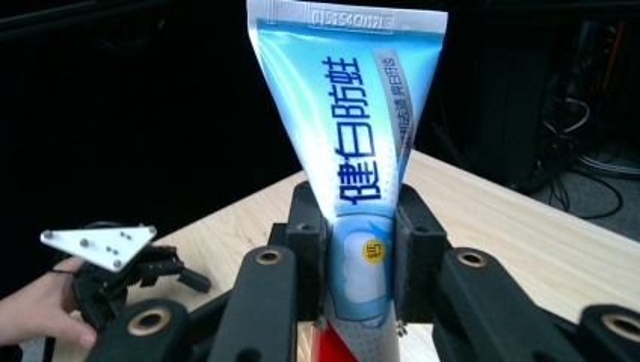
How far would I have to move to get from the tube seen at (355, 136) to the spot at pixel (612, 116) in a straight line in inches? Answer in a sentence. My estimate is 76.4 in.
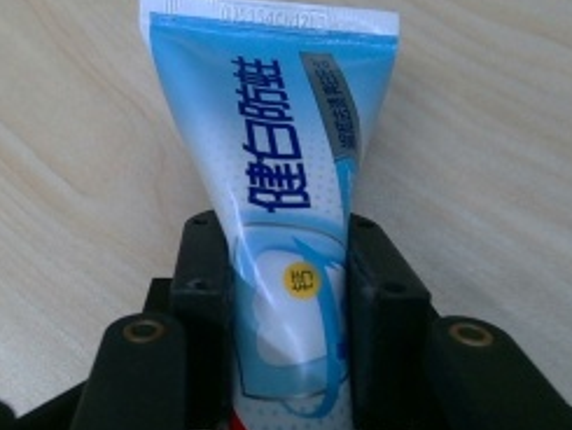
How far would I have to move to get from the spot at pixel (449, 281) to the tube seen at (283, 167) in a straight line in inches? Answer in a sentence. My estimate is 2.4 in.
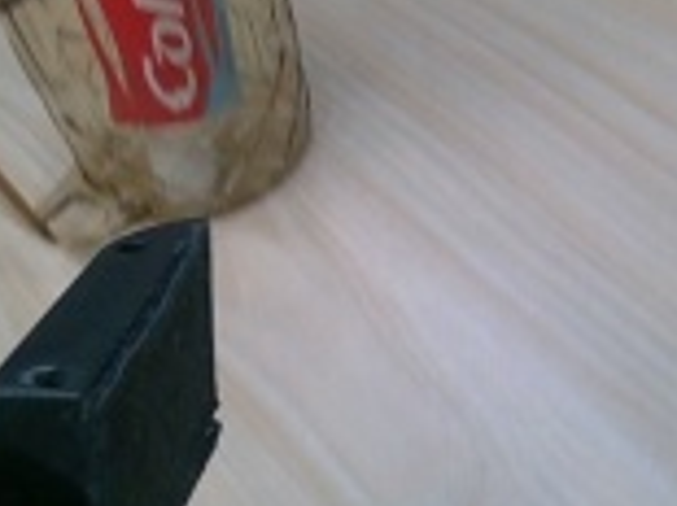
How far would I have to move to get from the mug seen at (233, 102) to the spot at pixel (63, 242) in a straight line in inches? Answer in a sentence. My estimate is 2.6 in.
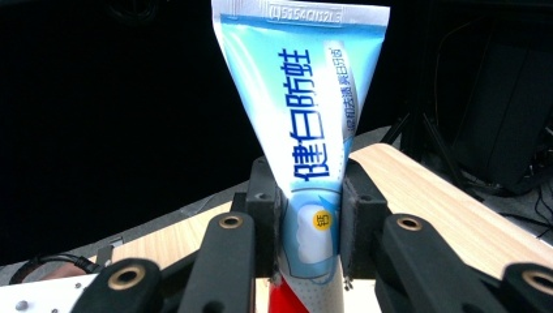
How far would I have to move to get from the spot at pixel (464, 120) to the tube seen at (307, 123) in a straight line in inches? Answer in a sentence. My estimate is 52.2 in.
